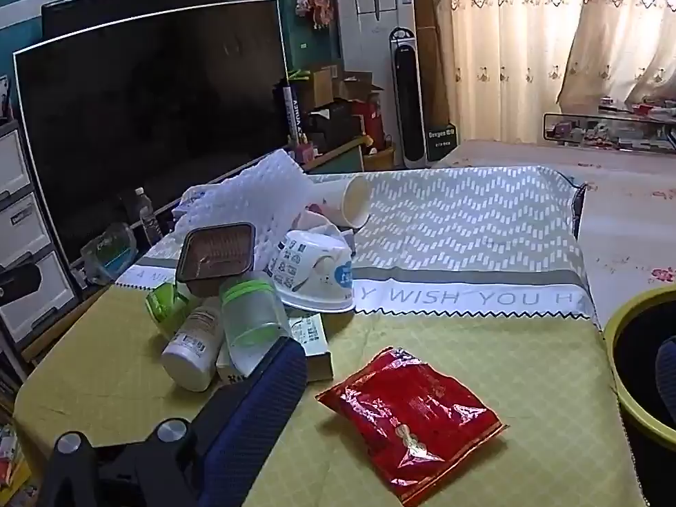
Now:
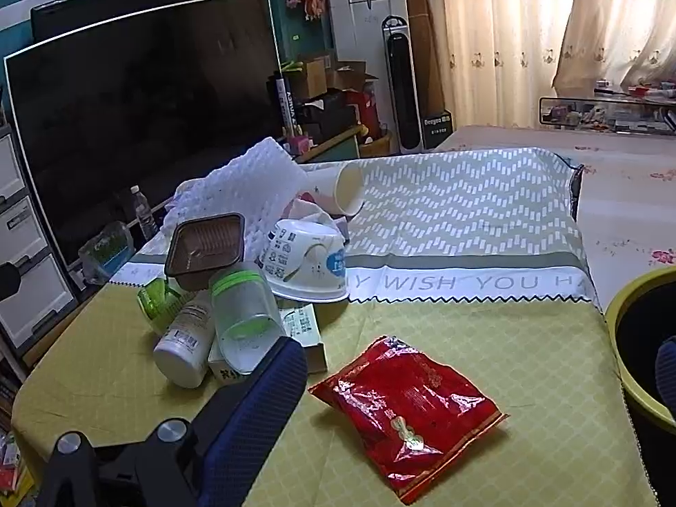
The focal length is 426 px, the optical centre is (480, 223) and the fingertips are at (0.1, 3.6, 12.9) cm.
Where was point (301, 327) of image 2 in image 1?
[308, 336]
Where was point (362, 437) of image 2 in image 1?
[366, 443]
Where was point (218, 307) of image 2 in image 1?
[228, 314]
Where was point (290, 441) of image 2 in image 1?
[293, 445]
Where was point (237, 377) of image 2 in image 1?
[240, 381]
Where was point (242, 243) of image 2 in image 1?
[252, 252]
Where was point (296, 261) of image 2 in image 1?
[305, 272]
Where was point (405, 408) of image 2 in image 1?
[409, 416]
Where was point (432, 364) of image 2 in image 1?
[436, 375]
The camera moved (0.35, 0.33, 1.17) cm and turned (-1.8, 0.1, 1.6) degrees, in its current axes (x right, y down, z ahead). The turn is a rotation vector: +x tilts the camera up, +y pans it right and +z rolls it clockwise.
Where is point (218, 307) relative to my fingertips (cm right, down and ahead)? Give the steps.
Match in image 1: (228, 314)
Lens distortion: too large to triangulate
Depth by eye ≈ 24.3 cm
Right of the camera ≈ -17.7 cm
Down from the camera ≈ 5.6 cm
Offset = (right, down, depth) − fingertips = (-17.7, 5.6, 24.3) − (0.1, 3.6, 12.9) = (-17.8, 2.0, 11.4) cm
Would closing now pinch that exact spot? no
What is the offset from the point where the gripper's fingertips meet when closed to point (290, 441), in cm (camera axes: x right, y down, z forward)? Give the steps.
Match in image 1: (293, 445)
Lens distortion: too large to triangulate
Depth by eye ≈ 23.4 cm
Right of the camera ≈ -12.6 cm
Down from the camera ≈ 14.4 cm
Offset = (right, down, depth) − fingertips = (-12.6, 14.4, 23.4) − (0.1, 3.6, 12.9) = (-12.7, 10.8, 10.5) cm
Would closing now pinch that exact spot? no
